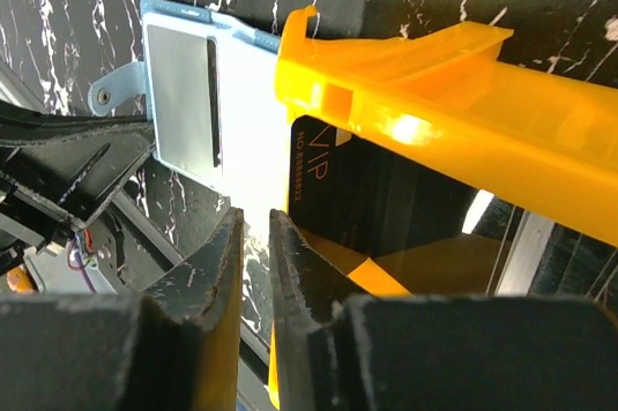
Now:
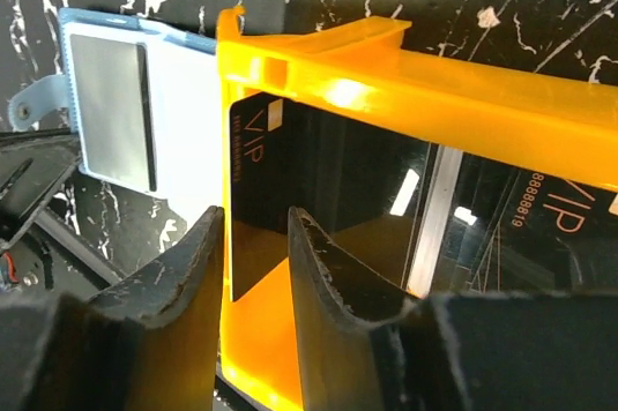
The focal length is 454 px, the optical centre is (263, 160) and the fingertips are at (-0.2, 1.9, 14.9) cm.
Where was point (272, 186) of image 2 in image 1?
[336, 202]
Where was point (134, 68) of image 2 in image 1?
[204, 62]
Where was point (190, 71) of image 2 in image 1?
[257, 70]
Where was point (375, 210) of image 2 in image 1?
[455, 228]
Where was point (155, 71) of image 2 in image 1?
[223, 67]
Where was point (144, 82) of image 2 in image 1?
[213, 77]
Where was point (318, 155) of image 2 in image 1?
[391, 169]
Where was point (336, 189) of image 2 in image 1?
[410, 207]
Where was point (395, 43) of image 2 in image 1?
[491, 55]
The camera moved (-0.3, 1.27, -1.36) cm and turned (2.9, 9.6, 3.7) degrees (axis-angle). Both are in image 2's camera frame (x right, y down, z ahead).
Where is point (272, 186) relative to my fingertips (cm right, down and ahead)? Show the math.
Same point in image 1: (336, 202)
Lens distortion: small
Without the rotation = (336, 202) rotated by (-2.9, -9.6, -3.7) degrees = (263, 222)
Disparity in y = 222 - 186 = 36 px
Pixels from centre = 222 - 160 = 62 px
Depth = (focal length · move down - pixels from centre · move ahead) / disparity = (454 · 1.27 - 62 · (-1.36)) / 36 = (576.58 - (-84.32)) / 36 = 660.9 / 36 = 18.4 cm
Right of the camera = (x - centre x) · depth / focal length = (272 - 263) · 18.4 / 454 = 0.4 cm
Down from the camera = (y - centre y) · depth / focal length = (186 - 160) · 18.4 / 454 = 1.1 cm
Offset = (right, down, depth) - fingertips = (0.4, 1.1, 18.4) - (-0.2, 1.9, 14.9) = (0.6, -0.8, 3.5) cm
Between the fingers? no
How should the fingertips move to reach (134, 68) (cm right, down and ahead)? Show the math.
Same point in image 1: (204, 62)
Lens distortion: small
Without the rotation = (204, 62) rotated by (-2.9, -9.6, -3.7) degrees = (119, 89)
Disparity in y = 89 - 68 = 21 px
Pixels from centre = 89 - 160 = -71 px
Depth = (focal length · move down - pixels from centre · move ahead) / disparity = (454 · 1.27 - (-71) · (-1.36)) / 21 = (576.58 - 96.56) / 21 = 480.02 / 21 = 22.9 cm
Right of the camera = (x - centre x) · depth / focal length = (134 - 263) · 22.9 / 454 = -6.5 cm
Down from the camera = (y - centre y) · depth / focal length = (68 - 160) · 22.9 / 454 = -4.6 cm
Offset = (right, down, depth) - fingertips = (-6.5, -4.6, 22.9) - (-0.2, 1.9, 14.9) = (-6.3, -6.5, 8.0) cm
Between the fingers? no
